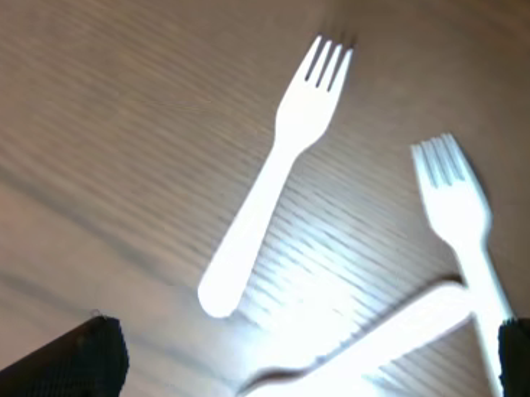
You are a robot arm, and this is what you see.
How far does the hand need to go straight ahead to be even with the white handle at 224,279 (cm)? 13.9 centimeters.
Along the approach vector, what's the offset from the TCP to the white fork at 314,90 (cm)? 15.9 centimeters.
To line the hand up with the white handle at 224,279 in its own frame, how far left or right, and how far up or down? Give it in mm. 45 millimeters to the left, 94 millimeters down.
